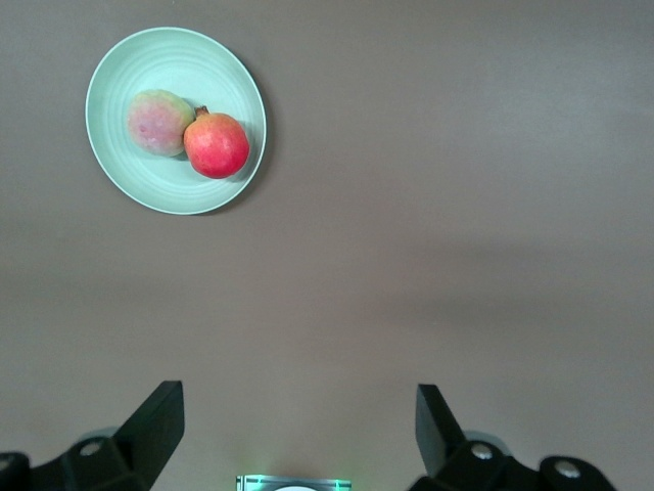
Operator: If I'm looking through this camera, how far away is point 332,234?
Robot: 0.560 m
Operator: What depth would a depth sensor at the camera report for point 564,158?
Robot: 0.536 m
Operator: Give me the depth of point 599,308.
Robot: 0.591 m
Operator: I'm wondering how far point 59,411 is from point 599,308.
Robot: 0.859 m
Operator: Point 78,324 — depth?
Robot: 0.592 m
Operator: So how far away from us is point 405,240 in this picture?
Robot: 0.563 m
